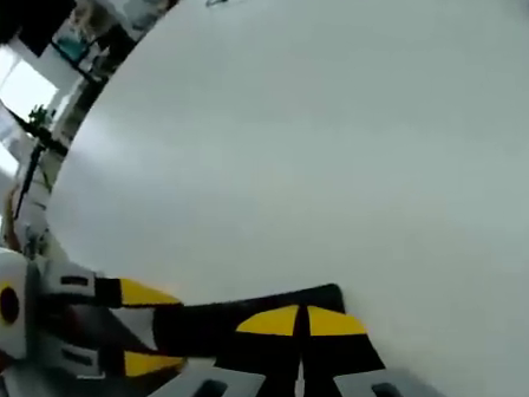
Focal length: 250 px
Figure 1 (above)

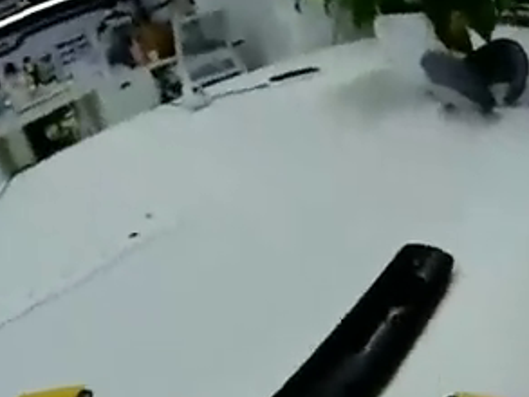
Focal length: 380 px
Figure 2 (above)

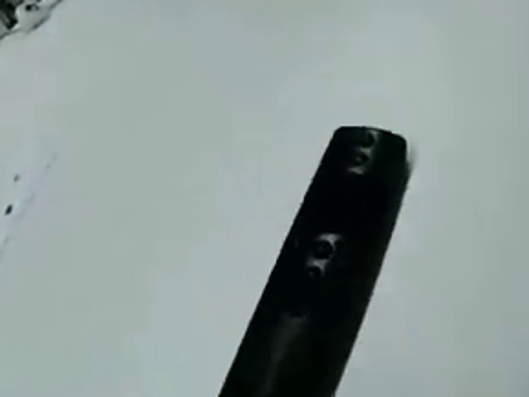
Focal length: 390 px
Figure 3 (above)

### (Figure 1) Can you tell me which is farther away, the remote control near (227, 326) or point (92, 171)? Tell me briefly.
Farther: point (92, 171)

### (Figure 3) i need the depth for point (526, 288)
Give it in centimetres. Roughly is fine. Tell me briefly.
Its depth is about 13cm.

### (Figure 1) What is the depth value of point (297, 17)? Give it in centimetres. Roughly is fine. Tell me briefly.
Approximately 27cm.

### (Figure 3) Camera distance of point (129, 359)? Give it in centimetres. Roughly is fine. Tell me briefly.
18cm.

